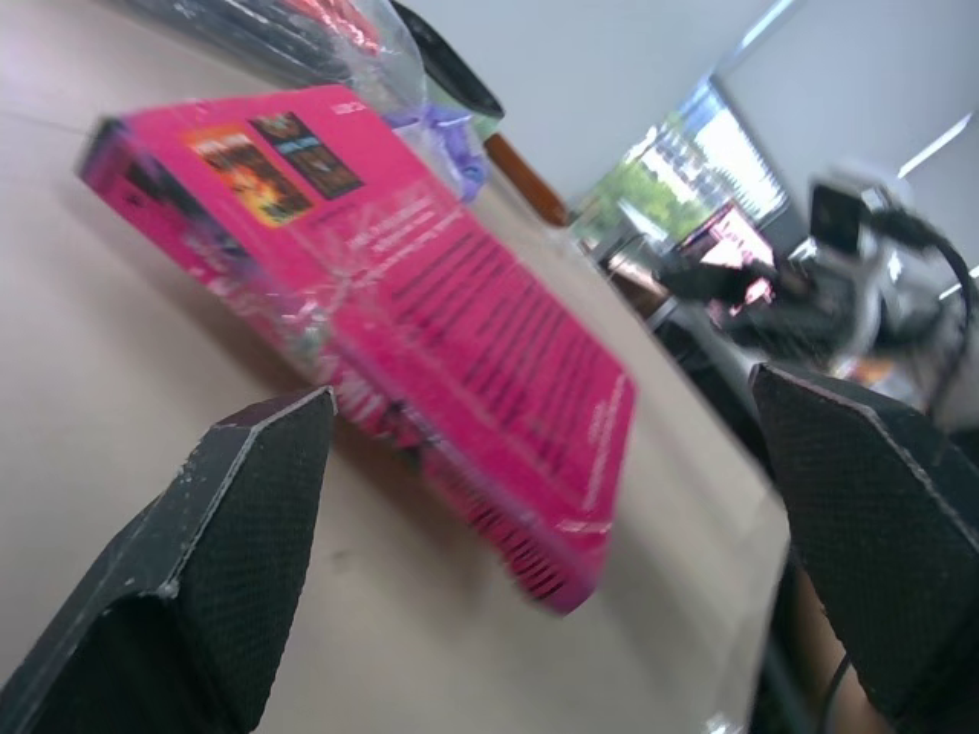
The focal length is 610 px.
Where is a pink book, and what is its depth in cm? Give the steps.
Position in the image: (286, 198)
Endpoints: (183, 103), (614, 505)
Size in pixels = sqrt((614 - 183)**2 + (505 - 103)**2) = 589 px
Actual size ~ 20.6 cm
Depth = focal length * actual size / size in pixels = 610 * 20.6 / 589 = 21.3 cm
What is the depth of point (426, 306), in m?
0.225
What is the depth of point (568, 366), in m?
0.275
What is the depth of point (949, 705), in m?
0.065
